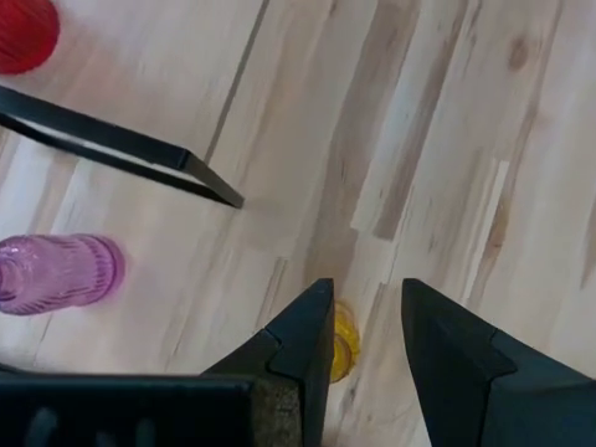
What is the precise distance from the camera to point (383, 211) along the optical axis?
38.6 cm

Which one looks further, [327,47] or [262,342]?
[327,47]

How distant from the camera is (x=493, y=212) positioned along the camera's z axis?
0.380 m

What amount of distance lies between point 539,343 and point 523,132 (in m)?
0.210

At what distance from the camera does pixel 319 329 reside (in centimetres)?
7.4

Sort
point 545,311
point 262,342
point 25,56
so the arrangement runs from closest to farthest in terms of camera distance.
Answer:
point 262,342 → point 25,56 → point 545,311

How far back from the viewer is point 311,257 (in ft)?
1.269

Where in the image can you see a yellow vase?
(343, 344)

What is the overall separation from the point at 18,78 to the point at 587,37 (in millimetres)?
495

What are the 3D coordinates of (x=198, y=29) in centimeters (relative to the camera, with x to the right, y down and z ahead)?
(-6.1, -11.9, 25.4)

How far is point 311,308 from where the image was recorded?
0.084 meters

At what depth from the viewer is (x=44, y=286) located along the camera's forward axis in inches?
12.07

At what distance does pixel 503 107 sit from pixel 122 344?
1.431 ft

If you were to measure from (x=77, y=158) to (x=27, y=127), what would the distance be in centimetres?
4.5

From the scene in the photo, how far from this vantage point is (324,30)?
401mm

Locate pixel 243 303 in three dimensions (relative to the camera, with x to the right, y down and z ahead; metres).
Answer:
(-0.050, 0.076, 0.387)

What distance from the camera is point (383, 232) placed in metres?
0.385

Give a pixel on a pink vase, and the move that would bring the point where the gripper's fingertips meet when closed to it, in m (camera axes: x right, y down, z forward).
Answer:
[42,272], offset (-0.203, 0.015, 0.197)
